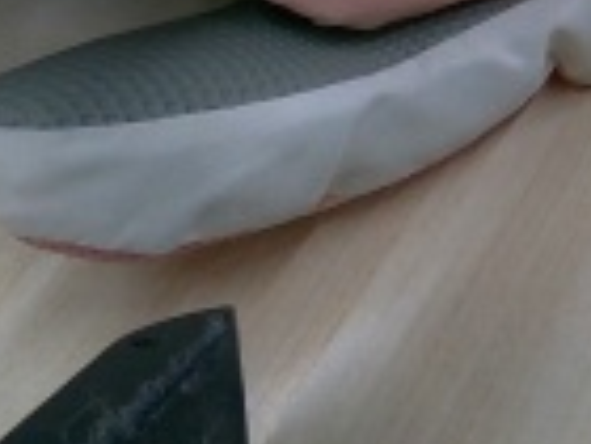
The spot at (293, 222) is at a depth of 12.6 cm.
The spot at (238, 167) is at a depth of 10.5 cm.
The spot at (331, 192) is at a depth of 11.4 cm.
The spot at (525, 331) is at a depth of 11.1 cm.
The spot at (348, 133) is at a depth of 10.9 cm.
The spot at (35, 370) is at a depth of 12.2 cm.
